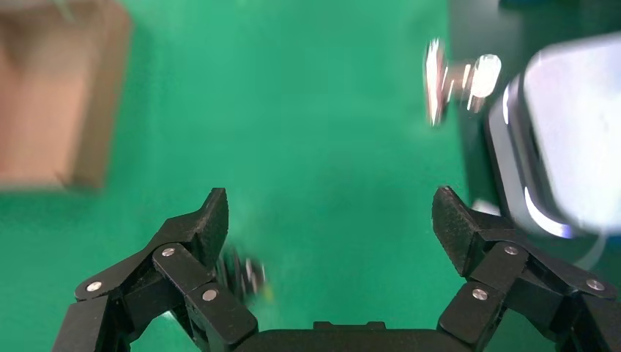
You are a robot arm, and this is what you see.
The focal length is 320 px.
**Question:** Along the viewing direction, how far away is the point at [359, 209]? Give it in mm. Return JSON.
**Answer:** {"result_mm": 326}

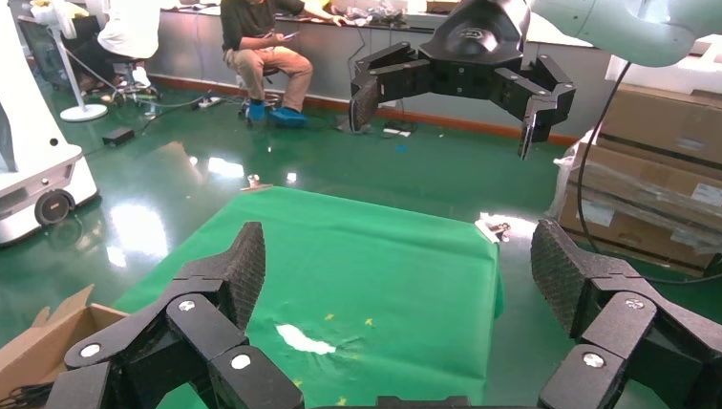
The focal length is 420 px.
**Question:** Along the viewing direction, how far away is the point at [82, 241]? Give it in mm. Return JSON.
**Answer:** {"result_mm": 2093}

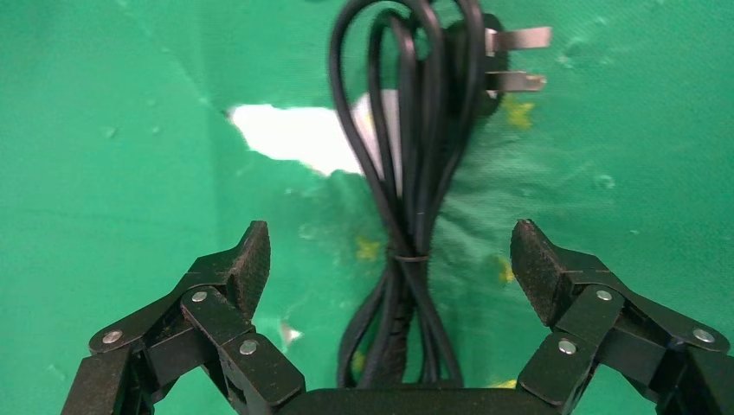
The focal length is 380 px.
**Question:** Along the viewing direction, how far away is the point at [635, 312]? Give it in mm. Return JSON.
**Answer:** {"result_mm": 103}

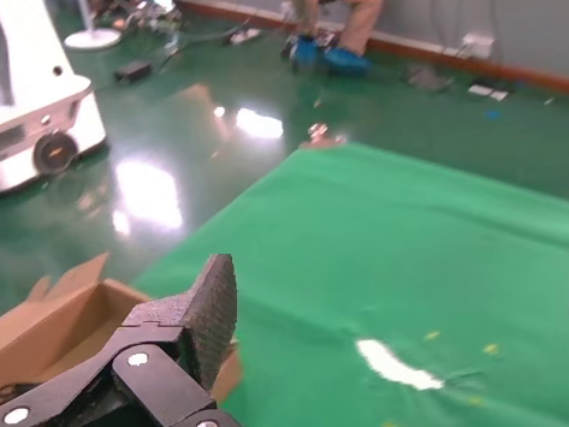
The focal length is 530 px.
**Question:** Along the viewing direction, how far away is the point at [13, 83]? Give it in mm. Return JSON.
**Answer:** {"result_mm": 2231}

